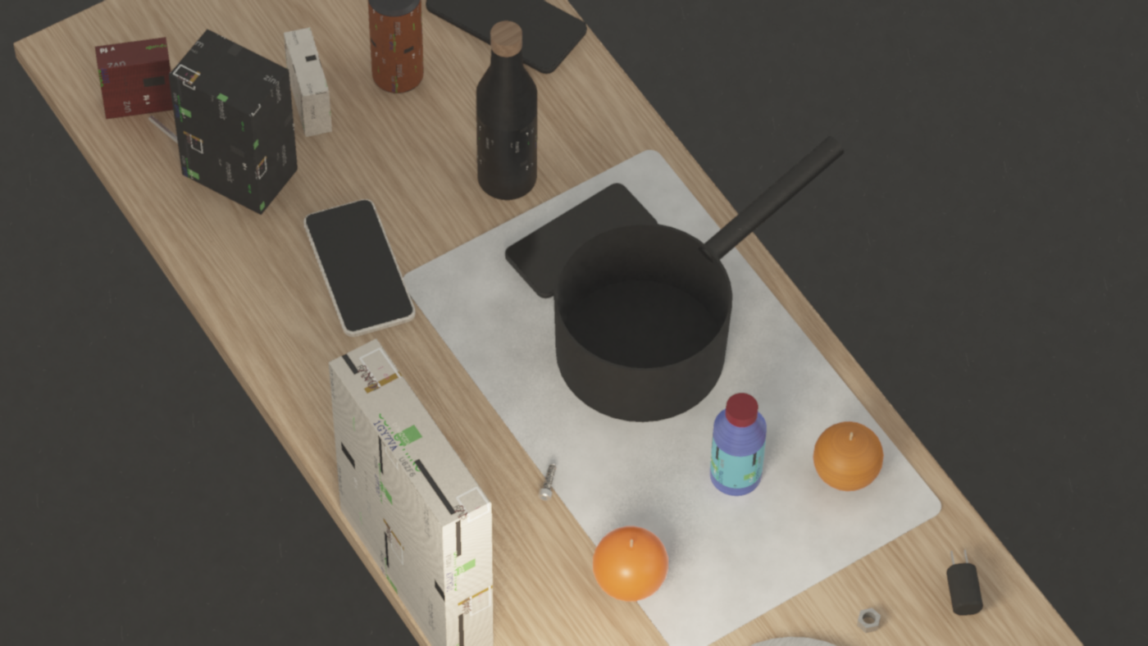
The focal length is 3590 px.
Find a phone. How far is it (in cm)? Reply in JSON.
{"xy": [534, 18], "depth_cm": 369.4}
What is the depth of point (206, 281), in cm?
351.9
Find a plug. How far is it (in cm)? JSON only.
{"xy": [964, 588], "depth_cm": 331.1}
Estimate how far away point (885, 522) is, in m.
3.375
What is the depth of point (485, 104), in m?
3.463
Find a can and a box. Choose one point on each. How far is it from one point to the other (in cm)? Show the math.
Can: pixel (396, 44), depth ≈ 357.7 cm
Box: pixel (307, 82), depth ≈ 356.9 cm
Gap in the image plane ≈ 9.6 cm
Depth gap = 357.7 - 356.9 = 0.8 cm
Straight-line distance = √(gap in the image plane² + depth gap²) = √(9.6² + 0.8²) = 9.6 cm
